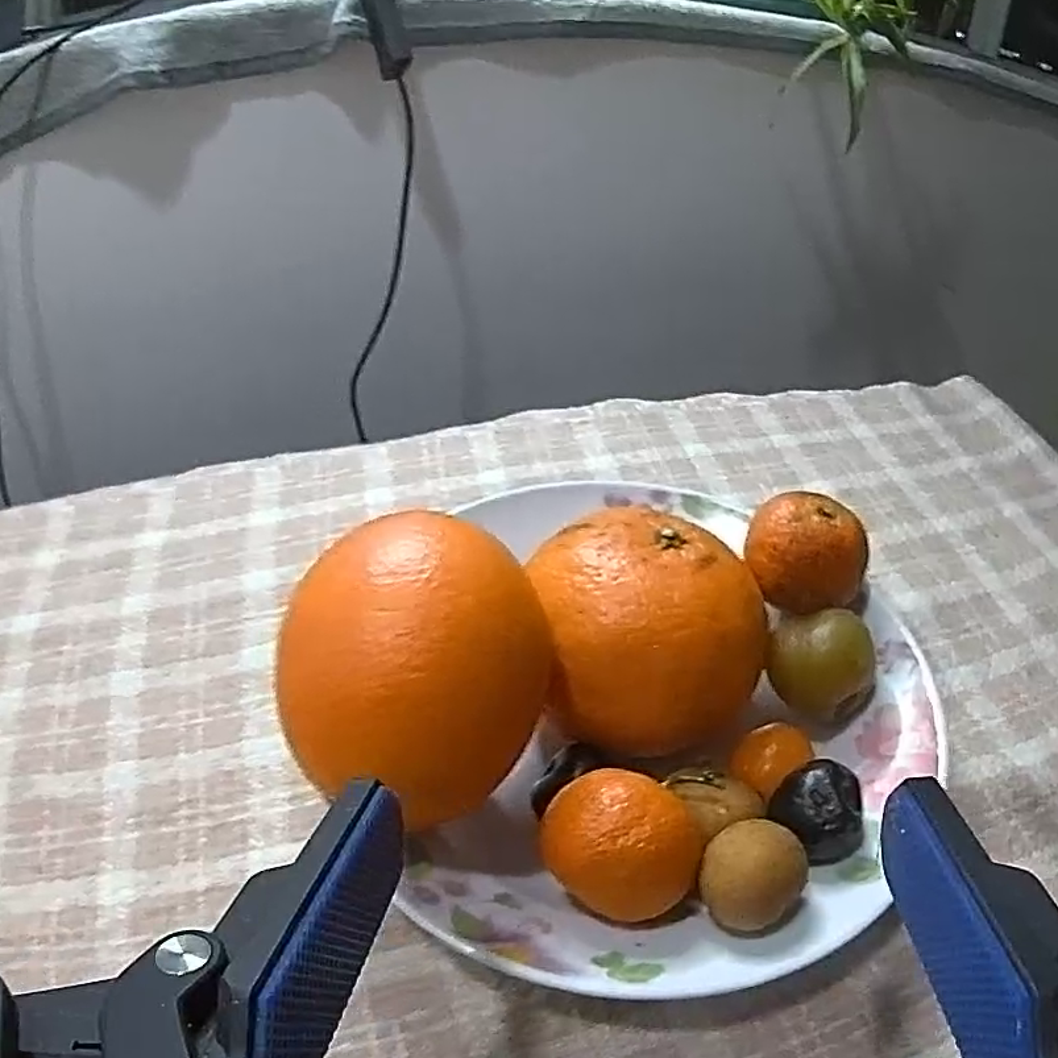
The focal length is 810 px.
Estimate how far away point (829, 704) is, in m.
0.222
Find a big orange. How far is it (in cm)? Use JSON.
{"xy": [413, 637], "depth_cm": 15.7}
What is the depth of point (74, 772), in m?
0.201
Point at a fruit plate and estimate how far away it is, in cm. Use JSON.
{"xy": [478, 887], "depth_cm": 17.8}
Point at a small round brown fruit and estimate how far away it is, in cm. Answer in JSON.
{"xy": [750, 882], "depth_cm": 16.8}
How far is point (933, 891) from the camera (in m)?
0.093
